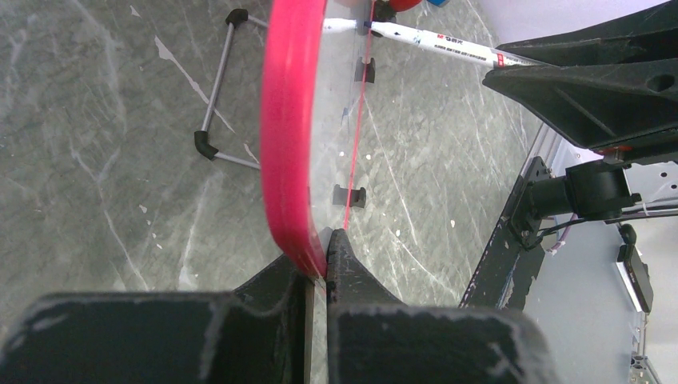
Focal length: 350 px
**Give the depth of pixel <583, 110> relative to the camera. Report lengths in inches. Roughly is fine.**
Estimated at 7 inches.

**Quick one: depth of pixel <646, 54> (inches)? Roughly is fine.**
Roughly 7 inches from the viewpoint.

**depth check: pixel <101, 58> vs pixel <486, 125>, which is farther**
Pixel <486, 125>, I'd say.

